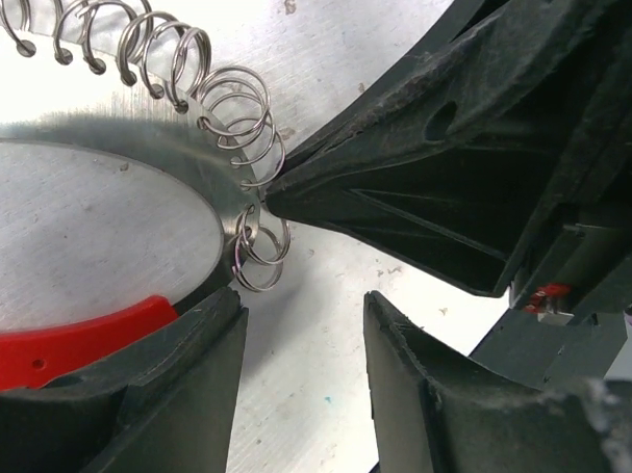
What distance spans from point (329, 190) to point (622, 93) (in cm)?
7.7

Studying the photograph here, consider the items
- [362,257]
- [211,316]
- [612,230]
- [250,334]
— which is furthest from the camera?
[362,257]

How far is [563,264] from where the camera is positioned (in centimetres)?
10.2

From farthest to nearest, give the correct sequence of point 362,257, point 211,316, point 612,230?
point 362,257 > point 211,316 > point 612,230

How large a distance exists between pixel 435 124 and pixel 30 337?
0.118 metres

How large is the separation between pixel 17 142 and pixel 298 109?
0.089m

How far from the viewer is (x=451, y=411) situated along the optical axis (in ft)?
0.163

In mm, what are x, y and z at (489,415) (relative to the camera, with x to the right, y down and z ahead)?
(16, 16, 40)

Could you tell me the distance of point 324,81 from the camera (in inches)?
6.73

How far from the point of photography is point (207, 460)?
101 mm

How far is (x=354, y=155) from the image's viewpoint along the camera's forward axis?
0.116 metres

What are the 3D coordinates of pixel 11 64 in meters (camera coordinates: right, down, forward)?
(-0.078, -0.044, 0.115)

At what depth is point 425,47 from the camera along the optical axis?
0.114 m

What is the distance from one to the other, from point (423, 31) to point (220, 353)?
16.2 cm

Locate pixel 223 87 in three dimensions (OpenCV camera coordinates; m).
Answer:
(-0.030, -0.049, 0.148)

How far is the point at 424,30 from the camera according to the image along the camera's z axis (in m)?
0.197

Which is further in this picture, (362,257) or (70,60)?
(362,257)

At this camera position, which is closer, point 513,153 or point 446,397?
point 446,397

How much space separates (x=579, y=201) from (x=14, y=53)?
0.449 ft

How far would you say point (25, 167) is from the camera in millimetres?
119

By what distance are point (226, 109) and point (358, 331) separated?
10.7 centimetres

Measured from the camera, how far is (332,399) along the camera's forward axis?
192 millimetres

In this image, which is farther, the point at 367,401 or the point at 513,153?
the point at 367,401
